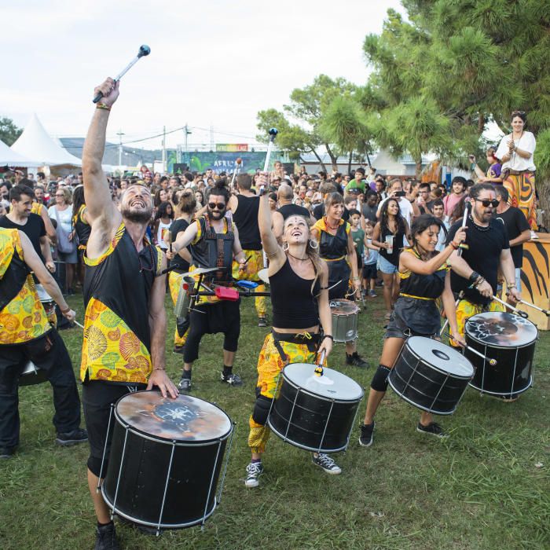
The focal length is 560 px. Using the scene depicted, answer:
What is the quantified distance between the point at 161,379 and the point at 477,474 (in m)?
2.60

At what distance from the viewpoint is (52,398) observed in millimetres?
5656

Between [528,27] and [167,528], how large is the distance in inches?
551

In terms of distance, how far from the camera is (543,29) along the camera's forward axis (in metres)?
13.1

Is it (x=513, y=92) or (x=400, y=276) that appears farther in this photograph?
(x=513, y=92)

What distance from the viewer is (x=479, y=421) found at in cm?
520

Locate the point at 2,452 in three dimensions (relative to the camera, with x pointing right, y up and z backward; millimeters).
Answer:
(-2169, -1418, -4473)

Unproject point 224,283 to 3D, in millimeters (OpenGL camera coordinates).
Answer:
(-548, -89, -6070)

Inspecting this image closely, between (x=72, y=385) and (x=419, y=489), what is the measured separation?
2906 mm

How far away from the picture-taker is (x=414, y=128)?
13797mm

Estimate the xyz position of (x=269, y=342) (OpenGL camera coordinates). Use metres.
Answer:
(-0.04, -0.51, -4.25)

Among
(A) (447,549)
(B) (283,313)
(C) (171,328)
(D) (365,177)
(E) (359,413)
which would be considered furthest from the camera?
(D) (365,177)

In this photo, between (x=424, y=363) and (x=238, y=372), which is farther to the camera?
(x=238, y=372)

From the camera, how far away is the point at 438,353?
14.7ft

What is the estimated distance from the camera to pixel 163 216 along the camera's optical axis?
32.3ft

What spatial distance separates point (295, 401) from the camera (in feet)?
11.8

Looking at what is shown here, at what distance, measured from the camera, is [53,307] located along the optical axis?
5.11m

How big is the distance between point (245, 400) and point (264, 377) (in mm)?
1637

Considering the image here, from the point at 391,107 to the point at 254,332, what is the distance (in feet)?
40.7

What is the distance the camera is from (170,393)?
3148 millimetres

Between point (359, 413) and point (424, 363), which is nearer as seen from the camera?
point (424, 363)

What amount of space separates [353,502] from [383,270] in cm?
534

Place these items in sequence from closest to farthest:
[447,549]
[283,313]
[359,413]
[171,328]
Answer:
[447,549] → [283,313] → [359,413] → [171,328]
